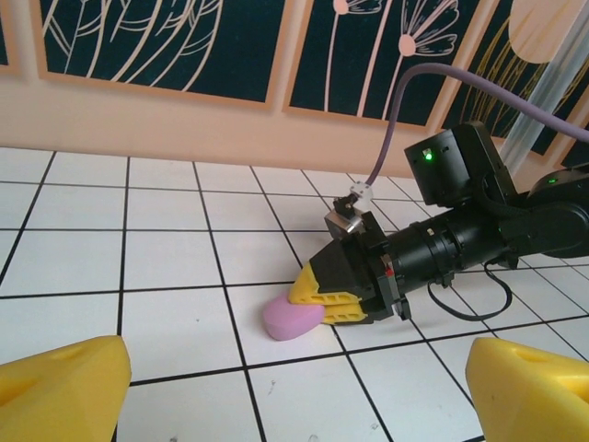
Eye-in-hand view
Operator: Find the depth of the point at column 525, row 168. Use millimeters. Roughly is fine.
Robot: 850
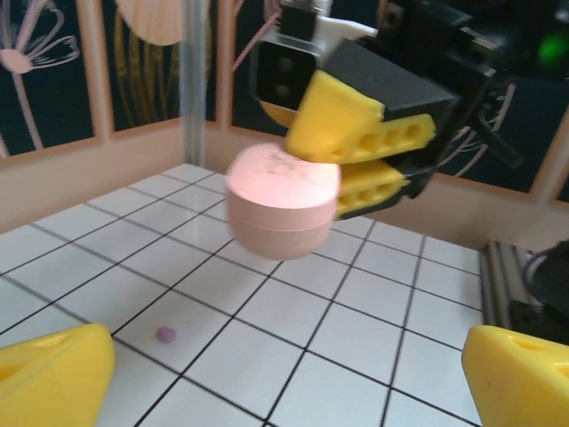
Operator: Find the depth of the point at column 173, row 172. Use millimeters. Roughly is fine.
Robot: 846
